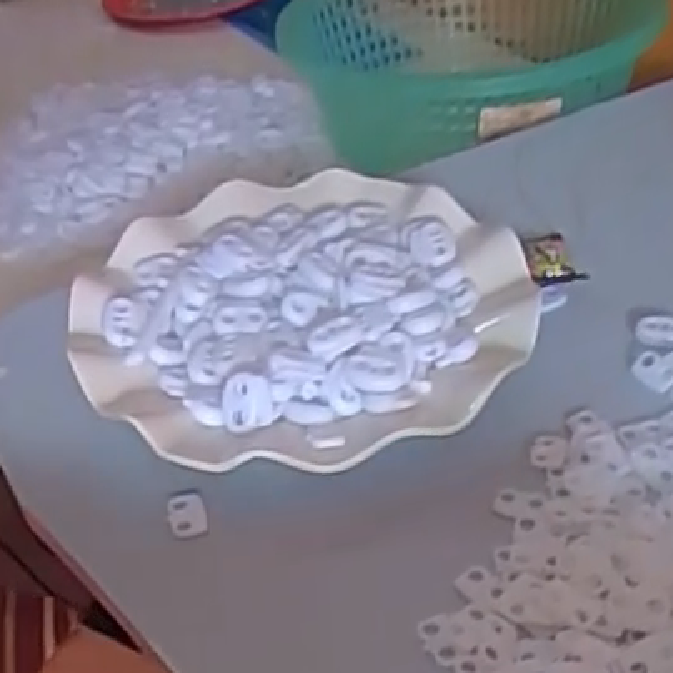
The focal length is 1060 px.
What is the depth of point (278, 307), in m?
0.406
